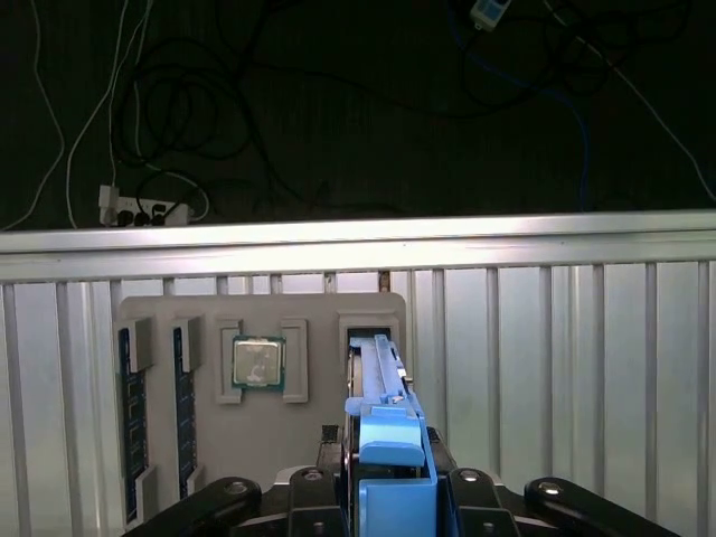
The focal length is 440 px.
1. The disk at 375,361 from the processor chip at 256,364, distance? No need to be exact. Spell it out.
One hundred thirty-four millimetres
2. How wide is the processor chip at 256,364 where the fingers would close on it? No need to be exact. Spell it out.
Thirty-six millimetres
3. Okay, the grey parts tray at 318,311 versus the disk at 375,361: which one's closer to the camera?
The disk
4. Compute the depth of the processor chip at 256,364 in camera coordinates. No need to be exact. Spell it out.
Three hundred ten millimetres
